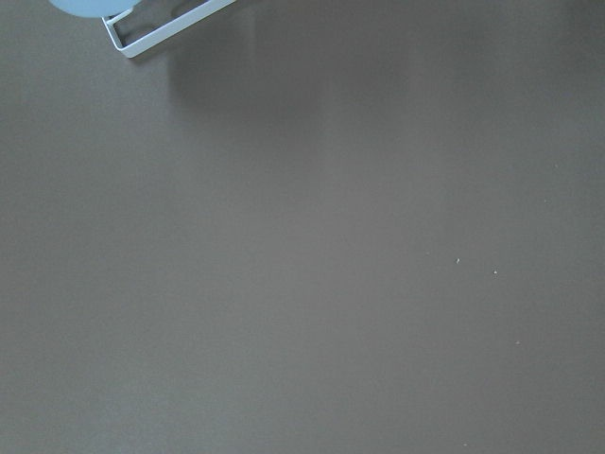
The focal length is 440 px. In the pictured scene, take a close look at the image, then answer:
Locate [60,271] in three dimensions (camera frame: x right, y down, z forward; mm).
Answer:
(-191, 33, 346)

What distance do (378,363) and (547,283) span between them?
0.13 meters

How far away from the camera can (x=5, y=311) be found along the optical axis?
350mm

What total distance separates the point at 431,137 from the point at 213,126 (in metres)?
0.16

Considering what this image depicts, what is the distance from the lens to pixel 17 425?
1.138 feet

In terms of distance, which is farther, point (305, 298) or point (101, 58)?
point (101, 58)

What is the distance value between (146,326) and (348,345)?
155 mm

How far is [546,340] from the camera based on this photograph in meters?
0.31

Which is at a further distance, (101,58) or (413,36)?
(101,58)

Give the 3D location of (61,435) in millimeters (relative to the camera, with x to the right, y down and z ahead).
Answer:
(-189, 161, 343)

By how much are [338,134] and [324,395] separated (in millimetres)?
193

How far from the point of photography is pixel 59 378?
0.34 meters

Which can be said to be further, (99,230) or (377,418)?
(99,230)

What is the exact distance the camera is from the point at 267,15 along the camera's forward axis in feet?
1.10

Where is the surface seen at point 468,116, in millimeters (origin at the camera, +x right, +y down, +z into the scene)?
(119, -81, 317)

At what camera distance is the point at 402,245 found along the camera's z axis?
1.049ft

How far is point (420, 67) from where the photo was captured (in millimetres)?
321

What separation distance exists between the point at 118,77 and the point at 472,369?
0.35 metres

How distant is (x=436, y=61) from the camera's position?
320mm

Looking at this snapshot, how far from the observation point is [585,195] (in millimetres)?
307

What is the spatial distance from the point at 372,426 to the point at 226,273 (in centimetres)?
15.4
